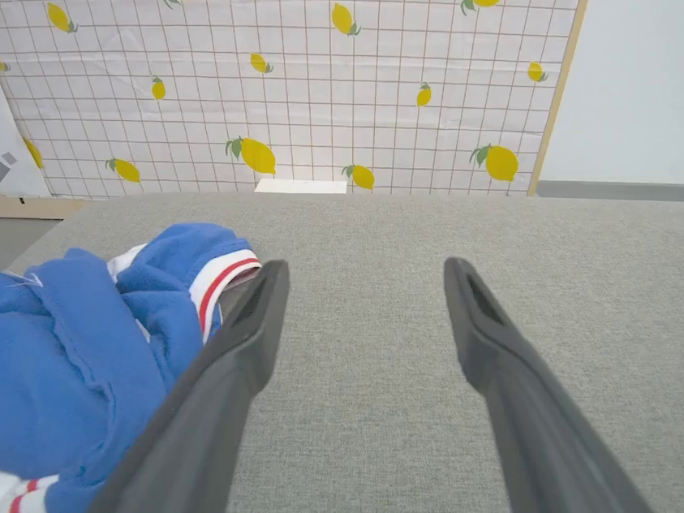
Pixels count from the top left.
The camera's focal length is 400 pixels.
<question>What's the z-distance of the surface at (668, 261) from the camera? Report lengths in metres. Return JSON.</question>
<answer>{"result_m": 0.340}</answer>
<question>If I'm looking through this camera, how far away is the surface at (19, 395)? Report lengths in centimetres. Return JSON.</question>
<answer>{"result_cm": 18.8}</answer>
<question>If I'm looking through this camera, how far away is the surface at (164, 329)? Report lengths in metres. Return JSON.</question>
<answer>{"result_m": 0.217}</answer>
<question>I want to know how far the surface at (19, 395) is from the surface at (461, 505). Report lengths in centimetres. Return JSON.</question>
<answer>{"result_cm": 21.6}</answer>
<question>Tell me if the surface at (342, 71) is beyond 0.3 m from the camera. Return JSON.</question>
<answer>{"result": true}</answer>
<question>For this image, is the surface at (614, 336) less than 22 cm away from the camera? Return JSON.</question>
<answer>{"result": false}</answer>
